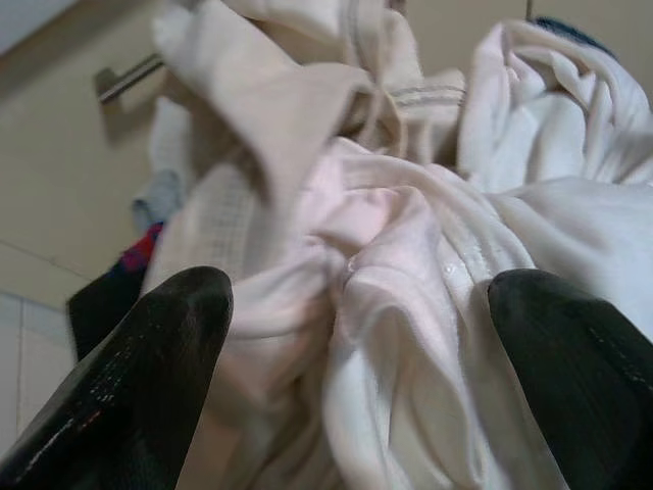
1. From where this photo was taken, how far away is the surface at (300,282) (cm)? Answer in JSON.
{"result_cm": 11.4}
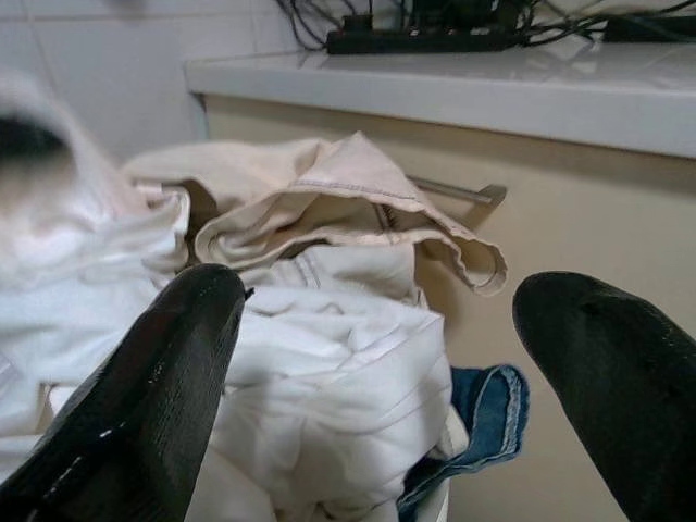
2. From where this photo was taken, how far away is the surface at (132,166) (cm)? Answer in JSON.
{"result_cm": 23.0}
